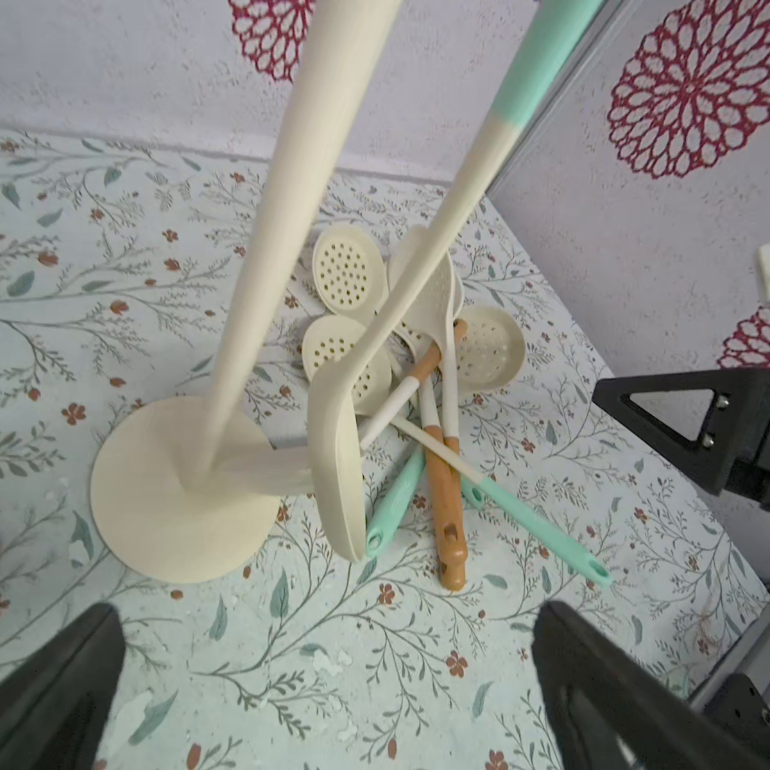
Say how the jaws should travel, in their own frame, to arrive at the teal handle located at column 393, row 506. 4.5 centimetres to the right, 16.7 centimetres down, 22.0 centimetres forward
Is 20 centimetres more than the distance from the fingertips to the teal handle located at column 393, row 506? no
